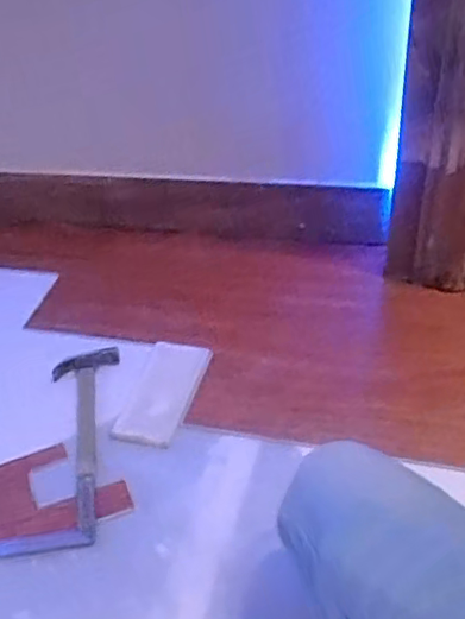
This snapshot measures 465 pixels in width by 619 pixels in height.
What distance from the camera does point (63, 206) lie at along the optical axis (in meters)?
1.475

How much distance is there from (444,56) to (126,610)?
0.860 metres

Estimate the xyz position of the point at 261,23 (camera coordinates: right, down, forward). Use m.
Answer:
(0.037, -0.410, 1.138)

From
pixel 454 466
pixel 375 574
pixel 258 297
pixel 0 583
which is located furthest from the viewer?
pixel 258 297

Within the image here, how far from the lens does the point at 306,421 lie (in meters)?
1.090

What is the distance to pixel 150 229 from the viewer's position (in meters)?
1.442

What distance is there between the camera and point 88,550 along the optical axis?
0.940m

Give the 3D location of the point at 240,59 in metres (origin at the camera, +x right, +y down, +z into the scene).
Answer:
(0.008, -0.372, 1.175)

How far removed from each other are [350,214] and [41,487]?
2.536 ft

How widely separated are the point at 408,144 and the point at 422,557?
0.725 metres

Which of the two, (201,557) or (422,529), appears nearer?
(422,529)

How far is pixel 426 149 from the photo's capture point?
1.134m

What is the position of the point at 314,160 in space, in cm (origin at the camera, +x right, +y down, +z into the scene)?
(14.0, -25.1, 132.4)

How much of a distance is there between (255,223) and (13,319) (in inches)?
22.85

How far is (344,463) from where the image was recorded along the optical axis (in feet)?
2.452

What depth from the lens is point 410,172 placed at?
1.157m

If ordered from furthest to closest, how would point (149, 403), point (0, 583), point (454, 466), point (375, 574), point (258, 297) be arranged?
point (258, 297) → point (149, 403) → point (454, 466) → point (0, 583) → point (375, 574)

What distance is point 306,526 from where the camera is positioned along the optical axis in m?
0.641

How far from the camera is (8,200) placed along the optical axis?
57.49 inches

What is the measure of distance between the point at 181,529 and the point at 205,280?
1.745 feet

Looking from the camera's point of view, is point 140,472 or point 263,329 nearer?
point 140,472

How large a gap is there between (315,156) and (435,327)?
37.3 centimetres

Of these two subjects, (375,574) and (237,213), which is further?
(237,213)
